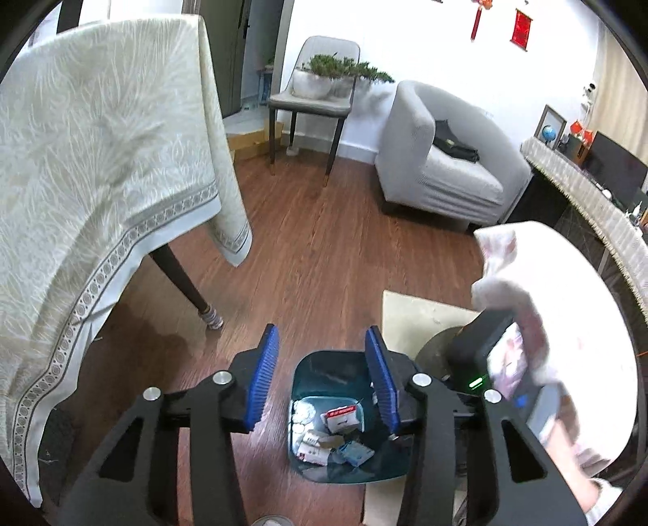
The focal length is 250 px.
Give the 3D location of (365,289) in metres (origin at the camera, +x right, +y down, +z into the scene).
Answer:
(0.151, 0.073, 0.854)

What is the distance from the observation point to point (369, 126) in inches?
55.68

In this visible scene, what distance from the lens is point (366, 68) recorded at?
99.2cm

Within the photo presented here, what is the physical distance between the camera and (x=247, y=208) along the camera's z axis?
105.2 centimetres

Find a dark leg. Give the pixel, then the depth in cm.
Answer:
[182, 279], 48.1 cm

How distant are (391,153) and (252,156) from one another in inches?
33.45

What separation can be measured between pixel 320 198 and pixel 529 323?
3.589 ft

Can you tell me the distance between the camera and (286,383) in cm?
60.3

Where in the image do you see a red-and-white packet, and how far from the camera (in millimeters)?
[342,417], 511 millimeters

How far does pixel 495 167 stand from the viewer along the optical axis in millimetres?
1002

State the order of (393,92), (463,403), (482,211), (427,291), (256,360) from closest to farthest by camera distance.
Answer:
1. (463,403)
2. (256,360)
3. (427,291)
4. (482,211)
5. (393,92)

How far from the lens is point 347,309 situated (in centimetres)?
78.9

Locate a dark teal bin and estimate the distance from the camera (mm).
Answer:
[314, 364], 428 mm

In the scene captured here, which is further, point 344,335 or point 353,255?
point 353,255

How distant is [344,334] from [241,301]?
33.3 cm

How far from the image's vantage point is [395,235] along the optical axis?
3.578ft

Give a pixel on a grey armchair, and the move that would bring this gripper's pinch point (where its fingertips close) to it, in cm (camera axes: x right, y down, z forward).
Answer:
[442,162], offset (51.6, -48.9, 78.2)

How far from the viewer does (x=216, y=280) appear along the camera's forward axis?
77.9cm

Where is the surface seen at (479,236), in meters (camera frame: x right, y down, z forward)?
(0.284, -0.057, 0.382)

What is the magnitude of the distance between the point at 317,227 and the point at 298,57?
1.073m

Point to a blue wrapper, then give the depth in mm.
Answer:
(355,451), 442 mm

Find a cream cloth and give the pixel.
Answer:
(101, 162)

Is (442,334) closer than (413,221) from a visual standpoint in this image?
Yes
